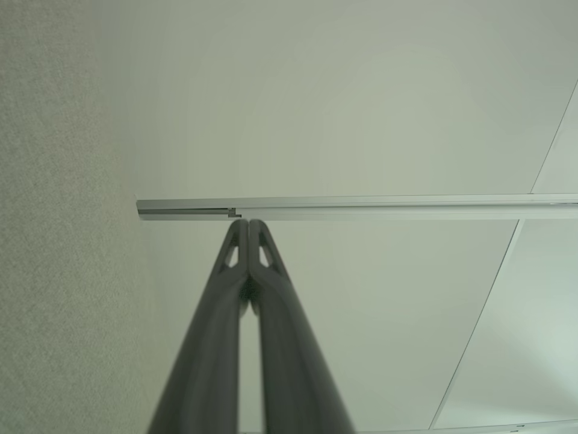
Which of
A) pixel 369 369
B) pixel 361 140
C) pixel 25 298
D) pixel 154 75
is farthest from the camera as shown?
pixel 369 369

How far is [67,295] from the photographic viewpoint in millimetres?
229

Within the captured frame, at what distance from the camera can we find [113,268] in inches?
12.38

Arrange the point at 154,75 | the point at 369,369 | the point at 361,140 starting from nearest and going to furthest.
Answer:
the point at 154,75 → the point at 361,140 → the point at 369,369

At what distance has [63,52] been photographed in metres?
0.230

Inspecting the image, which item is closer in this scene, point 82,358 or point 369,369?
point 82,358

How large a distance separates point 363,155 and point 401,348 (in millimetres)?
613

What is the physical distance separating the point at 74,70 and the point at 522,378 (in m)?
1.388

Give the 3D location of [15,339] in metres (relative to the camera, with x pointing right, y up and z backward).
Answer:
(-0.179, -0.081, -0.173)

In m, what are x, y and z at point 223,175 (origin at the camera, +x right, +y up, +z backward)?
(-0.153, 0.098, -0.679)

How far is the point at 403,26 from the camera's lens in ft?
1.881

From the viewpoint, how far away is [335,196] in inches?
27.51

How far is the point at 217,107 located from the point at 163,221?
0.313m

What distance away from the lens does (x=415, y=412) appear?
3.536 feet

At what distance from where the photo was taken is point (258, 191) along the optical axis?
27.73 inches

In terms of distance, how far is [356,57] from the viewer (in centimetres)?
59.2

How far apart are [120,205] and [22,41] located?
0.638 ft

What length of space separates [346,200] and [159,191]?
440 millimetres

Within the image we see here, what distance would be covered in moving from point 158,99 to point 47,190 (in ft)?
1.462

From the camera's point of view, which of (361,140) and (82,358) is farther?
(361,140)

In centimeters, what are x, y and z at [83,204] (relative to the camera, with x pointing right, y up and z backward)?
(-19.2, 1.1, -25.7)

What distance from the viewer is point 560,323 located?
0.923 metres
